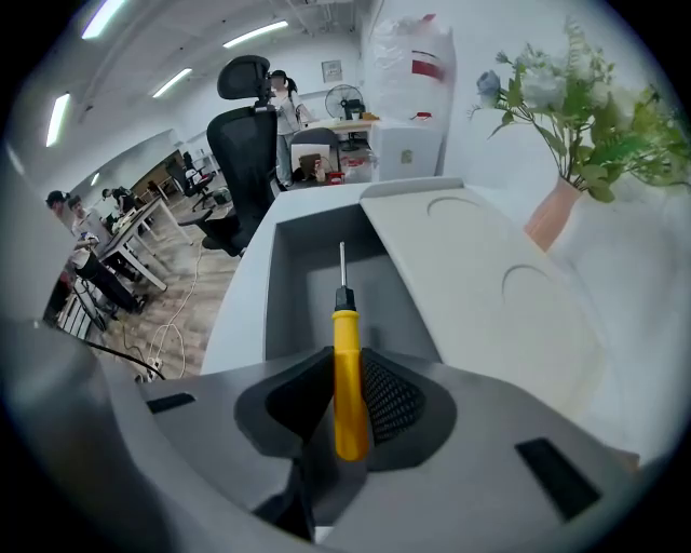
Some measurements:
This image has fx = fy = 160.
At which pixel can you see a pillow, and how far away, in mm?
Not visible
